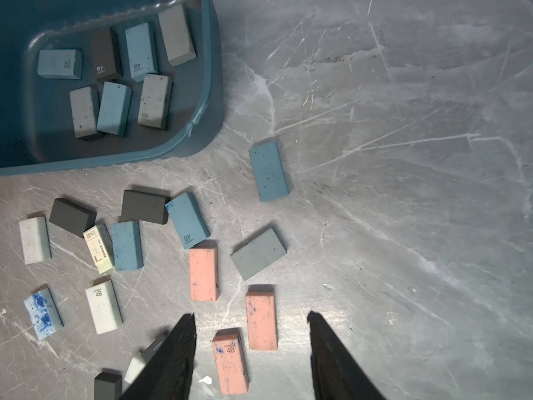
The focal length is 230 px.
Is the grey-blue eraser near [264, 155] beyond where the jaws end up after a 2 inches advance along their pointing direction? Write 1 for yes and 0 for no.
1
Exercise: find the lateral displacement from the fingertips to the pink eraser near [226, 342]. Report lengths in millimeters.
24 to the left
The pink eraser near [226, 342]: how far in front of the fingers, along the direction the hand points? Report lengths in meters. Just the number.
0.064
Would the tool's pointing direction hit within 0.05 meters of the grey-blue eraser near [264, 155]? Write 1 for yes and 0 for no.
1
